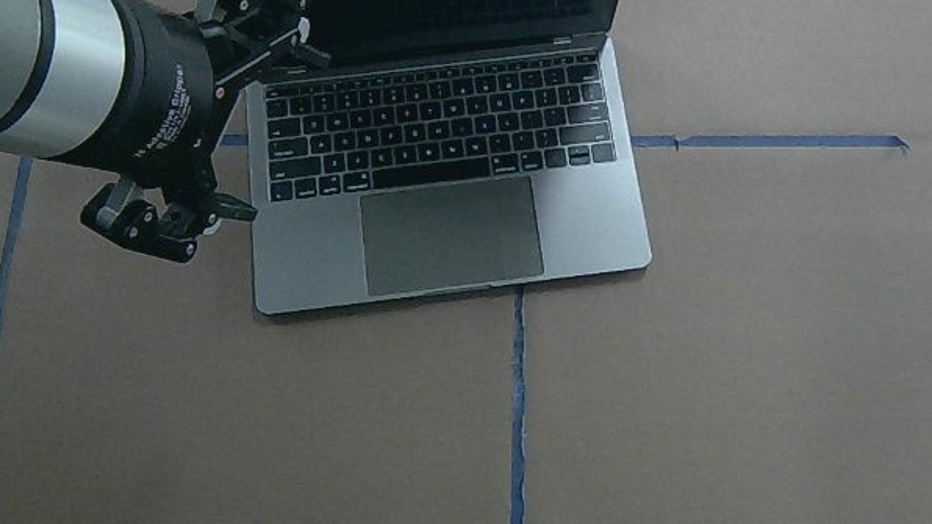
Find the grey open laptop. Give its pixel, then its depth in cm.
(426, 113), 89.5 cm
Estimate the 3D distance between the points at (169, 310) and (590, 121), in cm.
36.4
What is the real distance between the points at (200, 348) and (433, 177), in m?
0.222
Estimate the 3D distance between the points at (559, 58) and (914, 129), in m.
0.299
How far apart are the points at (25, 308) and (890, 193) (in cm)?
68.9
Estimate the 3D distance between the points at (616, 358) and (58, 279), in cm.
44.0
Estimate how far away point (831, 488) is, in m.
0.796
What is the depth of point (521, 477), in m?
0.799
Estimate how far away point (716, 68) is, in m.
0.926
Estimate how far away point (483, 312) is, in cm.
84.8
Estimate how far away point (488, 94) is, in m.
0.900
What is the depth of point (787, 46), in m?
0.932
